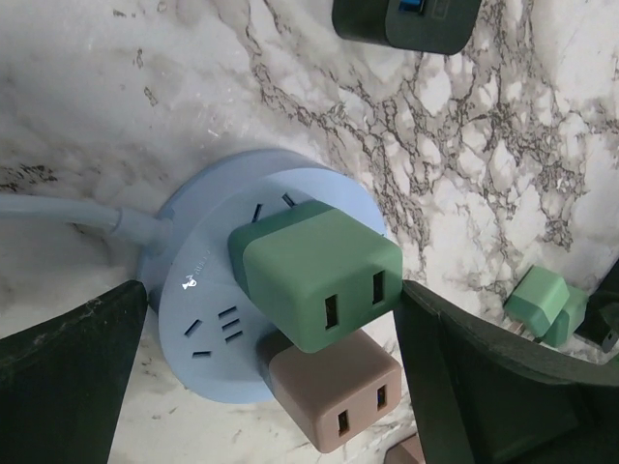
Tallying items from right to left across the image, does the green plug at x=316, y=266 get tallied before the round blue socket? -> Yes
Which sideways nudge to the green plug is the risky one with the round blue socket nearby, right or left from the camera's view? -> Left
